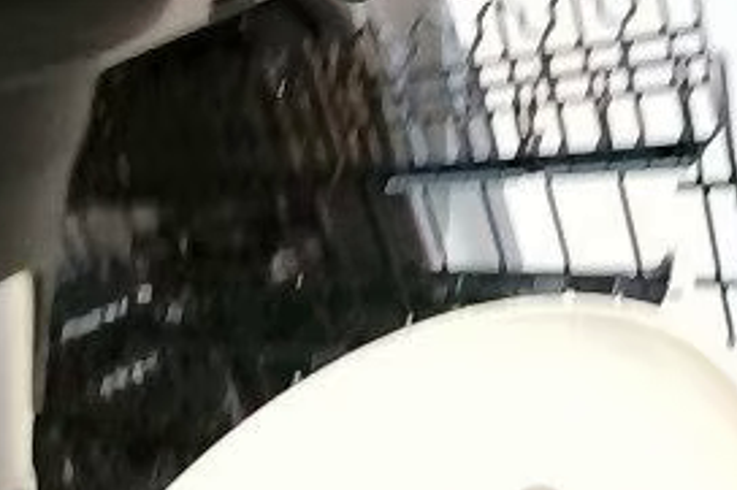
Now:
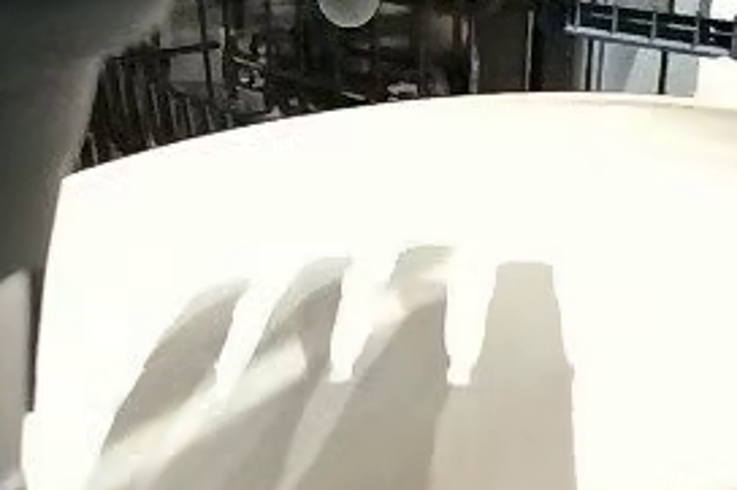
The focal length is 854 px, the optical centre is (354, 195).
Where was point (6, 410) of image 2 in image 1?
on the gripper
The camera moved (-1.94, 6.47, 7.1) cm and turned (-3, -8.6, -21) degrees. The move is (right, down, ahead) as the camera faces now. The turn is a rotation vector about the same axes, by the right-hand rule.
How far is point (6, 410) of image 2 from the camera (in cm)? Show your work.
Match in image 1: it moves with the camera, so can't triangulate
Depth ~ 7.3 cm
